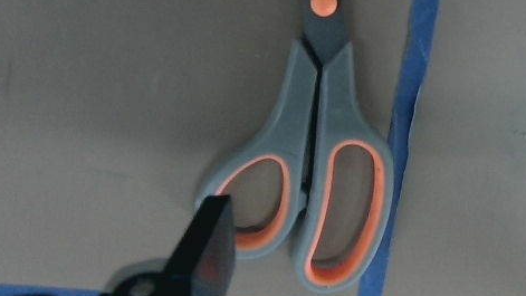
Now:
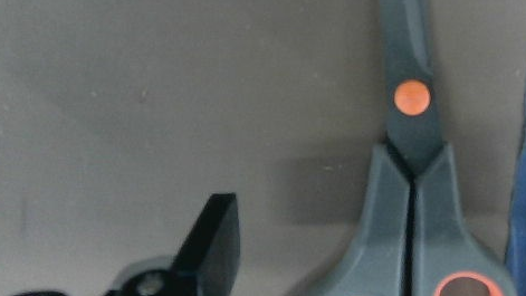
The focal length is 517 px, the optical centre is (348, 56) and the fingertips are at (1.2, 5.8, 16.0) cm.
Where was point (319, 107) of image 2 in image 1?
[254, 6]
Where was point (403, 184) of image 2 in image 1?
[313, 70]
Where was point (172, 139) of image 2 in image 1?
[135, 21]
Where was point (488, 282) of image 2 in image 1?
[371, 149]
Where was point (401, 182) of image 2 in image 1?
[311, 68]
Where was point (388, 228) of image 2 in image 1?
[299, 101]
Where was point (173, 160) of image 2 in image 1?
[135, 39]
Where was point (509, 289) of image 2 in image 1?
[387, 157]
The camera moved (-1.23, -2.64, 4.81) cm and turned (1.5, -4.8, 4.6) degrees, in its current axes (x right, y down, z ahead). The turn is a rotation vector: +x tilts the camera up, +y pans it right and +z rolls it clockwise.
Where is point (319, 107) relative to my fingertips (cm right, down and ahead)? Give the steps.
Same point in image 1: (254, 6)
Lens distortion: small
Corrected for the turn = (254, 6) rotated by (-1.5, 4.8, -4.6) degrees = (295, 26)
Shift in y = 26 - 107 = -81 px
Pixels from centre = 26 - 56 = -30 px
Depth = (focal length · move down - pixels from centre · move ahead) / shift = (517 · (-2.64) - (-30) · 4.81) / (-81) = (-1364.88 - (-144.3)) / (-81) = -1220.58 / (-81) = 15.1 cm
Right of the camera = (x - centre x) · depth / focal length = (319 - 348) · 15.1 / 517 = -0.8 cm
Down from the camera = (y - centre y) · depth / focal length = (107 - 56) · 15.1 / 517 = 1.5 cm
Offset = (right, down, depth) - fingertips = (-0.8, 1.5, 15.1) - (1.2, 5.8, 16.0) = (-2.0, -4.3, -0.9) cm
Between the fingers? no
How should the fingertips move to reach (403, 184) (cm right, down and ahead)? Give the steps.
Same point in image 1: (313, 70)
Lens distortion: small
Corrected for the turn = (313, 70) rotated by (-1.5, 4.8, -4.6) degrees = (358, 85)
Shift in y = 85 - 184 = -99 px
Pixels from centre = 85 - 56 = 29 px
Depth = (focal length · move down - pixels from centre · move ahead) / shift = (517 · (-2.64) - 29 · 4.81) / (-99) = (-1364.88 - 139.49) / (-99) = -1504.37 / (-99) = 15.2 cm
Right of the camera = (x - centre x) · depth / focal length = (403 - 348) · 15.2 / 517 = 1.6 cm
Down from the camera = (y - centre y) · depth / focal length = (184 - 56) · 15.2 / 517 = 3.8 cm
Offset = (right, down, depth) - fingertips = (1.6, 3.8, 15.2) - (1.2, 5.8, 16.0) = (0.4, -2.0, -0.8) cm
Between the fingers? no
